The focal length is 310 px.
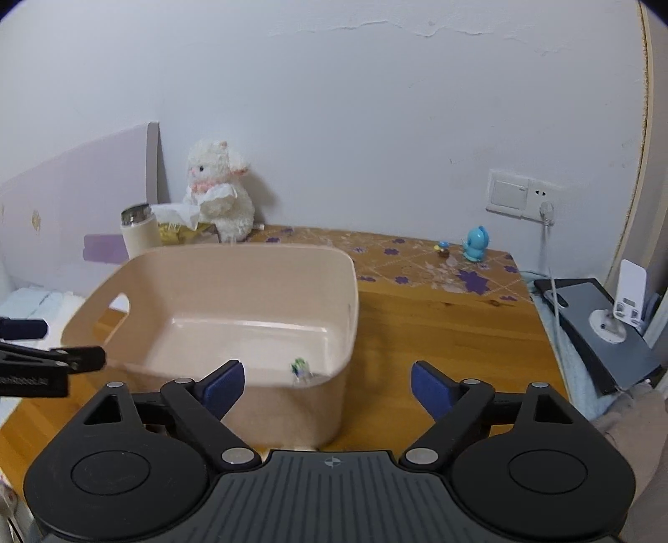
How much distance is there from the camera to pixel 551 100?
416 mm

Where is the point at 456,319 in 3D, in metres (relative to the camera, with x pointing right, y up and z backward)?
(0.180, -0.040, -0.435)

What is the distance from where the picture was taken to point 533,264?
0.62 metres

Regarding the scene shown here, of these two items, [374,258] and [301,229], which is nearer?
[374,258]

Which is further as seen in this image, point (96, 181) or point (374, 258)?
point (96, 181)

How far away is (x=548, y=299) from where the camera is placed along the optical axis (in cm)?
52.9

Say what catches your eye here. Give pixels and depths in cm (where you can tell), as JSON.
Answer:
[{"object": "wall socket", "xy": [520, 194], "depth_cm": 54.5}, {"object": "stand", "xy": [609, 329]}, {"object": "blue figurine", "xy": [476, 244], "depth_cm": 55.7}]

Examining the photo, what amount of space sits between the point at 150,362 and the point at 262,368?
0.529 feet

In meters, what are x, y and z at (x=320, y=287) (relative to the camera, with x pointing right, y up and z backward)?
(-0.017, 0.007, -0.381)

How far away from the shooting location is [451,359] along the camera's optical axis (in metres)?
0.37

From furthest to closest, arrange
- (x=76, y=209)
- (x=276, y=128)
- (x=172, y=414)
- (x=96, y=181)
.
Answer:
(x=76, y=209) → (x=96, y=181) → (x=276, y=128) → (x=172, y=414)

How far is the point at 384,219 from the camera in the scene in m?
0.66

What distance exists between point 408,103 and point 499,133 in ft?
0.63

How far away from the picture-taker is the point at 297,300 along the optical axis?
39.7cm

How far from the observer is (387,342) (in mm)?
401

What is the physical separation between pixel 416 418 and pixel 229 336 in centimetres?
25.9

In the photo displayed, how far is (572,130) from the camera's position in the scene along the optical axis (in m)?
0.43

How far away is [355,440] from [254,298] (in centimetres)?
22.0
